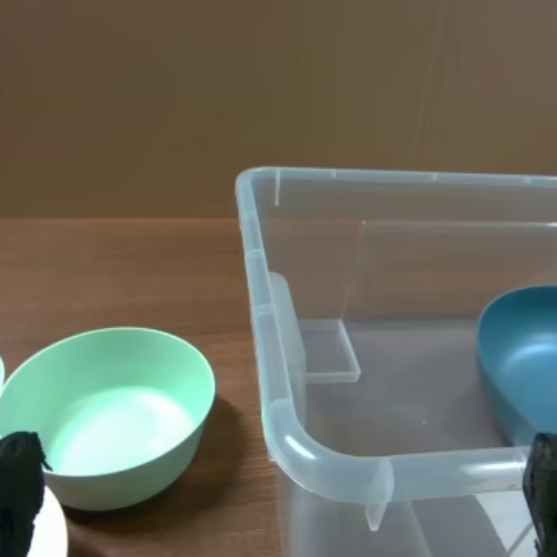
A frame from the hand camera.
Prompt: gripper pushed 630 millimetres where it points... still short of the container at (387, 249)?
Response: no

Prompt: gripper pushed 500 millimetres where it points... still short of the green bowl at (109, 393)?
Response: no

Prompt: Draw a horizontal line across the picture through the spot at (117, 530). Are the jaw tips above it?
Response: Yes.

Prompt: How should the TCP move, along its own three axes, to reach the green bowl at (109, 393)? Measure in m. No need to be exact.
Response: It's 0.12 metres to the left, 0.15 metres down and 0.20 metres forward in the gripper's frame.

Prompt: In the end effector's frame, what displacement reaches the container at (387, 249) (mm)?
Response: Using the gripper's own axes, the move from the fingertips to the container at (387, 249) is 80 millimetres to the right, 83 millimetres down and 300 millimetres forward.

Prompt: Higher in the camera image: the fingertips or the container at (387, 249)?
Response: In the camera image, the container at (387, 249) appears higher than the fingertips.

